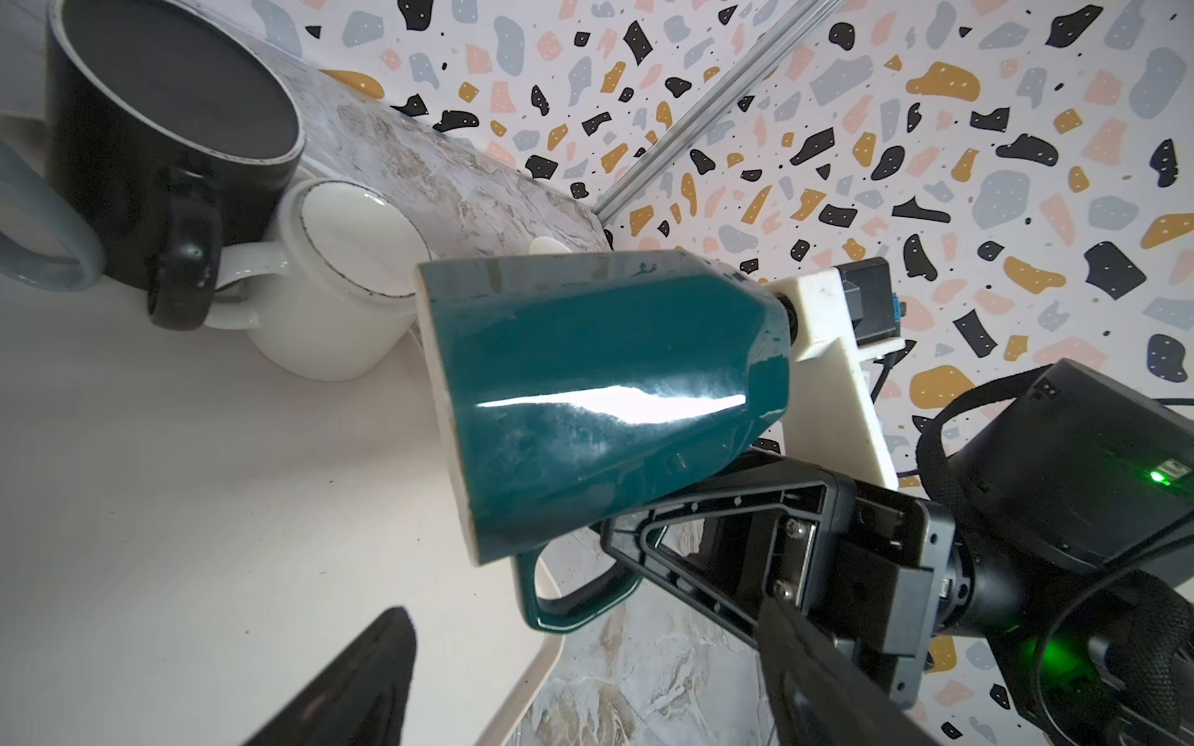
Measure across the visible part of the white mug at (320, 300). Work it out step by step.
Actual span: about 10.6 cm
Edges: (278, 365), (386, 201)
Span in pixels = sqrt((386 - 278)^2 + (365 - 201)^2) = 196 px
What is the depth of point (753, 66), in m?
0.596
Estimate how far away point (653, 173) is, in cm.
69.3
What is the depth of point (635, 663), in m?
0.352
